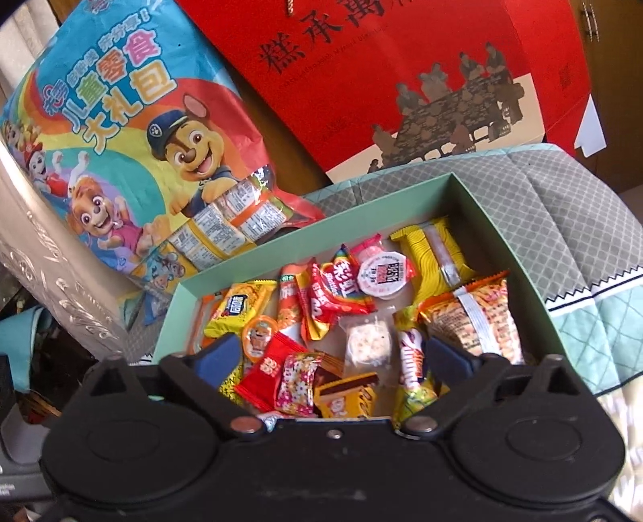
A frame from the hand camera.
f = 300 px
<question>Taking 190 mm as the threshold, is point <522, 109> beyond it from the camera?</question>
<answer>yes</answer>
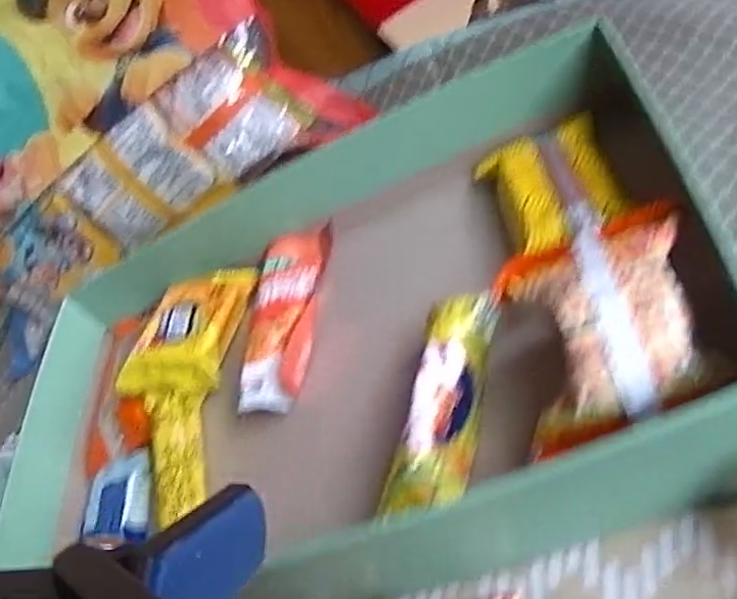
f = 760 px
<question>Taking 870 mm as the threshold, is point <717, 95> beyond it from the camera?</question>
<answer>no</answer>
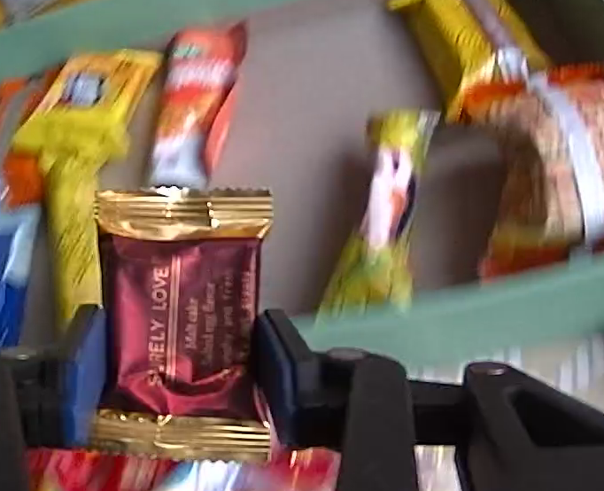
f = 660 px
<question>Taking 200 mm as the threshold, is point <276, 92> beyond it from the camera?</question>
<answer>yes</answer>
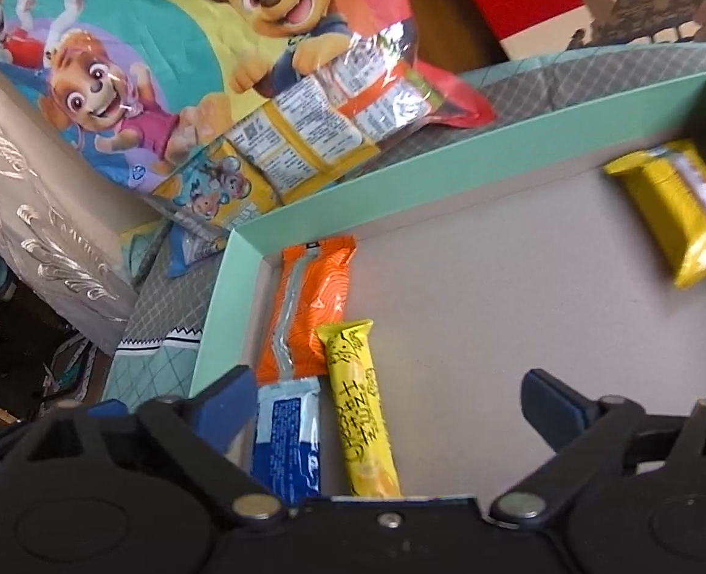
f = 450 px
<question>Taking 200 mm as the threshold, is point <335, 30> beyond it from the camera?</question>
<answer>yes</answer>
